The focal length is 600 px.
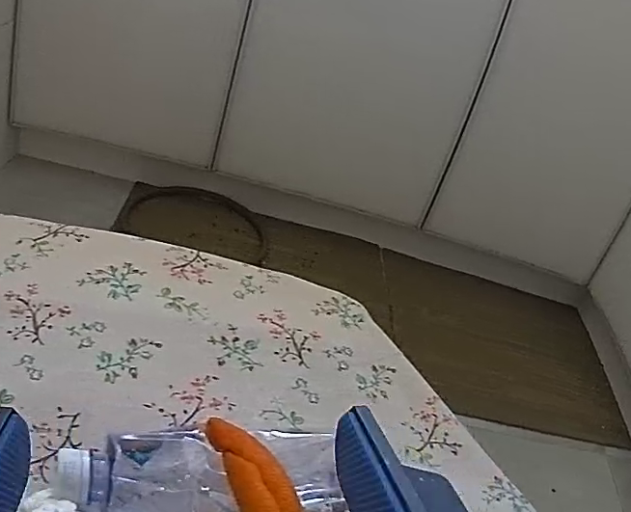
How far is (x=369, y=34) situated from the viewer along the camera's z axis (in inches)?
35.48

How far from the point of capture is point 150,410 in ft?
1.216

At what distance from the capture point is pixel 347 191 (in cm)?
106.3

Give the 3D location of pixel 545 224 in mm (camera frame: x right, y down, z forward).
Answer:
(447, -62, 1088)

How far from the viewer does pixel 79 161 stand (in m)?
1.054

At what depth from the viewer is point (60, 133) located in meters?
1.032

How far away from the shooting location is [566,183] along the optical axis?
1.039 metres

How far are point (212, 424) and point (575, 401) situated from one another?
2.775 ft

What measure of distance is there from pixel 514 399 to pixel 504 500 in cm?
54.6

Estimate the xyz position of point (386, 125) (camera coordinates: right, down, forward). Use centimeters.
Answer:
(12.4, -21.8, 99.0)

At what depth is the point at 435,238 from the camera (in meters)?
1.131

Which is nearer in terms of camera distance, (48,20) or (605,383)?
(48,20)

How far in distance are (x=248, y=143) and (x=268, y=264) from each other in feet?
0.694

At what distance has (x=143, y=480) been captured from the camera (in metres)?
0.301

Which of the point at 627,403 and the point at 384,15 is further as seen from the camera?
the point at 627,403

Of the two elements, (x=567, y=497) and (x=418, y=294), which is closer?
(x=567, y=497)

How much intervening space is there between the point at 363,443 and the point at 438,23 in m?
0.900
